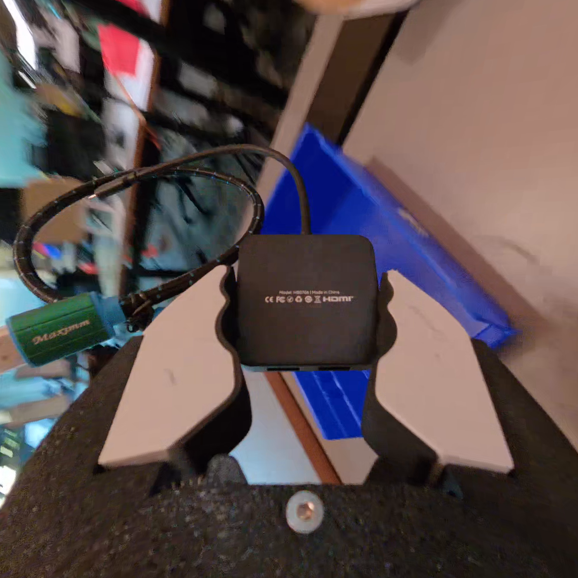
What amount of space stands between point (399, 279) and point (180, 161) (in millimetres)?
155

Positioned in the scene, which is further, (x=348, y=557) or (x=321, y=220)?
(x=321, y=220)

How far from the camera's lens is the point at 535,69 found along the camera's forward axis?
269mm

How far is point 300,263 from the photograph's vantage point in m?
0.130

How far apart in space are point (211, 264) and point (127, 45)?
167.7 centimetres

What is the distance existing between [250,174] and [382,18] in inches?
68.38

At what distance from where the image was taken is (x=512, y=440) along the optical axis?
5.9cm

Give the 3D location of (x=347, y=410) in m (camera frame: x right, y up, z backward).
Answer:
(0.071, -0.146, -0.364)

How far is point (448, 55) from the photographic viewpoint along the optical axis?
1.090 ft

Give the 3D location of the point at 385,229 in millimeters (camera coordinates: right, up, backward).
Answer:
(124, 75, -392)

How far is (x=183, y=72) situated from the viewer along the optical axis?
108.17 inches

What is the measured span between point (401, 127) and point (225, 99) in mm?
2366

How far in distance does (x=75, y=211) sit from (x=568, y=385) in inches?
76.48

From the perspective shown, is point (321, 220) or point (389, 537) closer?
point (389, 537)

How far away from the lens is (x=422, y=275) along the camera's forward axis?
35.1cm

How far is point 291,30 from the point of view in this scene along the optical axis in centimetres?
173.5

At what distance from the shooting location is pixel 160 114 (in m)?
1.396

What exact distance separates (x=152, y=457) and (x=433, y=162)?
0.382 meters

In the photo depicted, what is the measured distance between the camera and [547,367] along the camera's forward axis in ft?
0.841

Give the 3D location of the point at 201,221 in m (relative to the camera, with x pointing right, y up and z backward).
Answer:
(-0.725, 0.566, -2.719)
